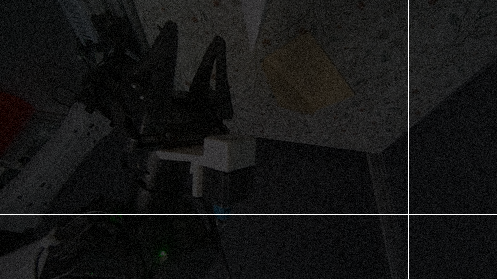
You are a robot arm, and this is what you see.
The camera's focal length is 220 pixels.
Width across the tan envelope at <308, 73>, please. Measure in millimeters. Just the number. 165
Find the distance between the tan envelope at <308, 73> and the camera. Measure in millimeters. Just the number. 505
